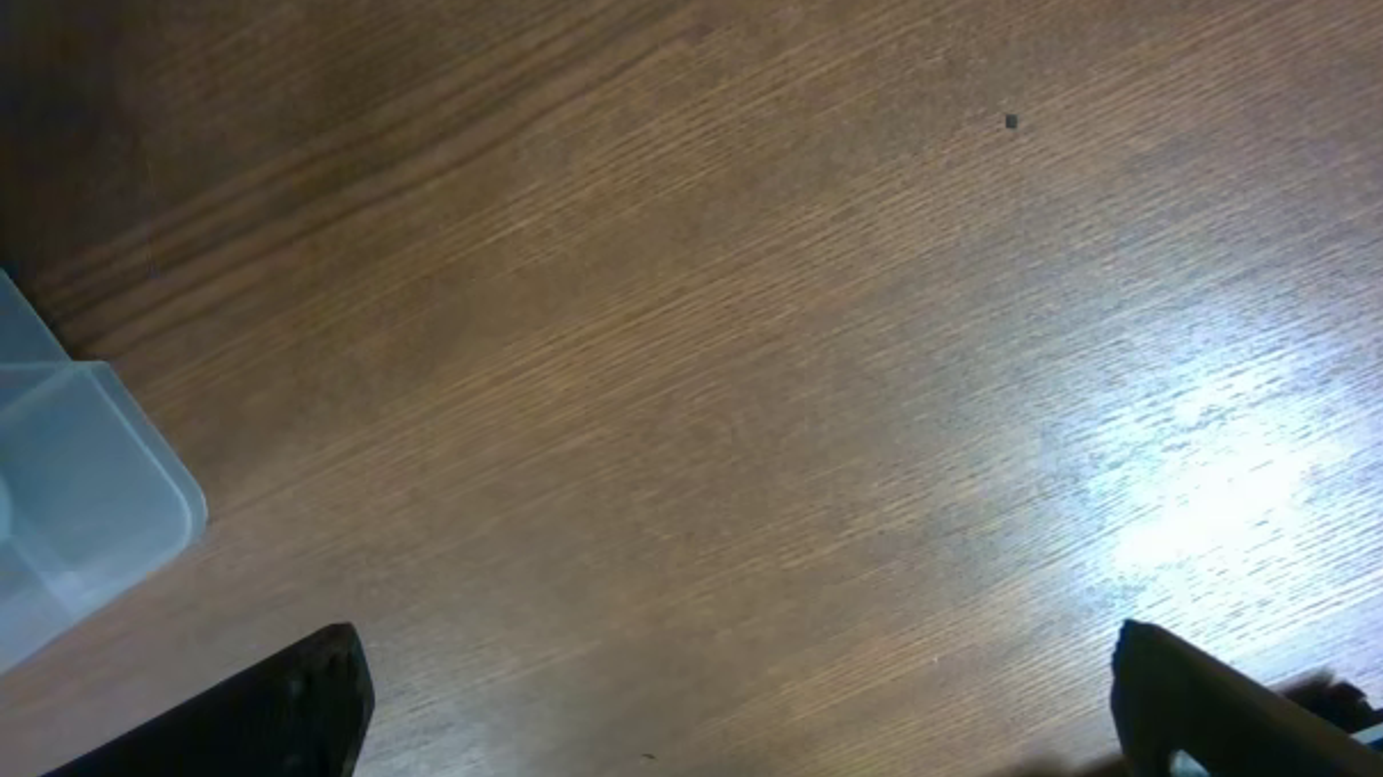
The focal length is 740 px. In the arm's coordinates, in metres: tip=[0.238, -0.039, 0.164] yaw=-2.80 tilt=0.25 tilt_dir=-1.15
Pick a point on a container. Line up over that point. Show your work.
Container: at (104, 513)
Spot straight below the gripper: (737, 404)
Offset right in the image: about -0.242 m
Offset up in the image: about -0.044 m
Image right, in the arm's axes = (cos(yaw), sin(yaw)) = (cos(-2.80), sin(-2.80)) = (-0.942, -0.335)
Image up, in the arm's axes = (-sin(yaw), cos(yaw)) = (0.335, -0.942)
Move = offset right * image right + offset up * image up = -0.242 * (-0.942, -0.335) + (-0.044) * (0.335, -0.942) = (0.213, 0.123) m
Target = tip + move = (0.238, -0.039) + (0.213, 0.123) = (0.451, 0.084) m
Distance to move = sqrt(0.213^2 + 0.123^2) = 0.246 m
Lined up before the move (within 0.02 m)? 0.246 >= 0.02, so no
